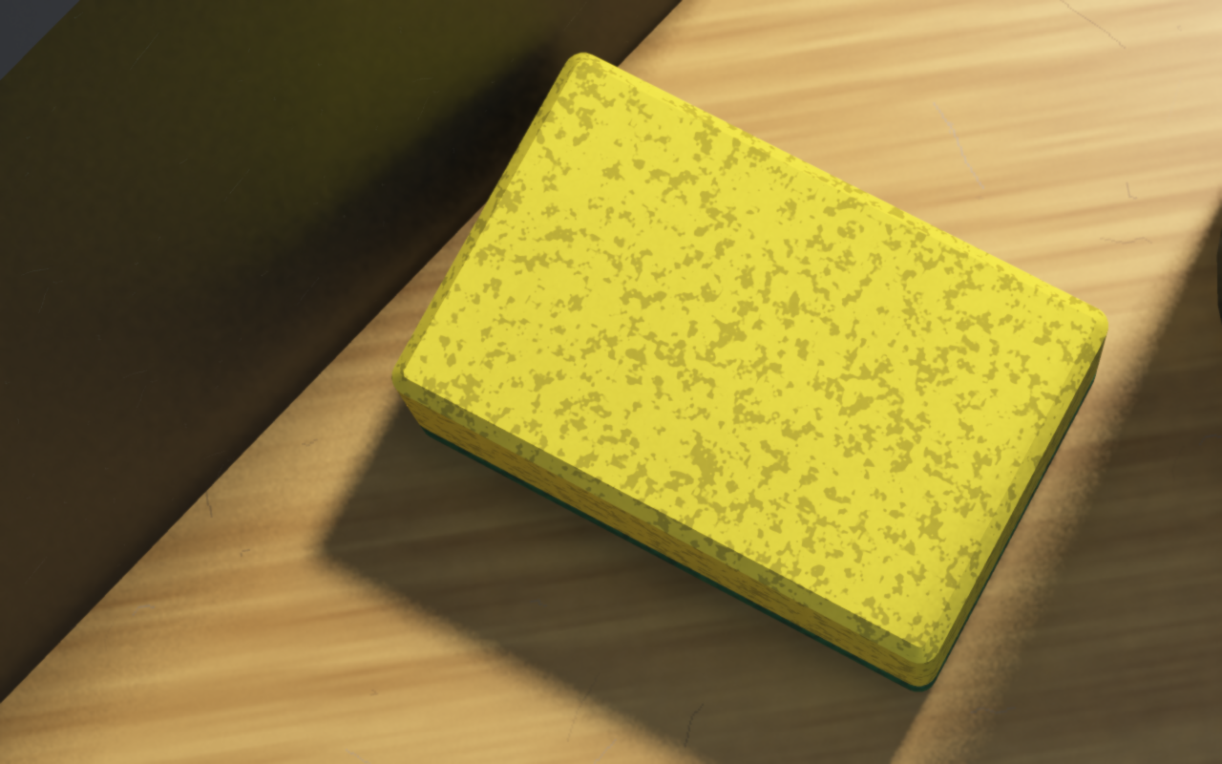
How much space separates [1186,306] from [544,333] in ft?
0.330

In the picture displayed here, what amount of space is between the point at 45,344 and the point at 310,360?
9.5 cm

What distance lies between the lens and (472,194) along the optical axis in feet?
1.709

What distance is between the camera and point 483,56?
18.83 inches

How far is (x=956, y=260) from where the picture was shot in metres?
0.486

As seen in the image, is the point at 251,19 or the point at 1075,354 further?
the point at 1075,354

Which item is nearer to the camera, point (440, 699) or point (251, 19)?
point (251, 19)

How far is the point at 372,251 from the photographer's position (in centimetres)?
50.2

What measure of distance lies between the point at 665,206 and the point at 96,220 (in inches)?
4.25

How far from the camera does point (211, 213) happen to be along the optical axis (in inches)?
17.24

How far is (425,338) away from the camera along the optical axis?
19.30 inches

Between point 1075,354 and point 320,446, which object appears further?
point 320,446

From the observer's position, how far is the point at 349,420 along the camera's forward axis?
20.63 inches

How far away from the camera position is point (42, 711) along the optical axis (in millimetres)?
518

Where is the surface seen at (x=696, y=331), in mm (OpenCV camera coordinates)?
(12, -7, 487)

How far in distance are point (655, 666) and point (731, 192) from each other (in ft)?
0.241

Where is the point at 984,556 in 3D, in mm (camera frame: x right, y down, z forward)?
(52, 24, 479)
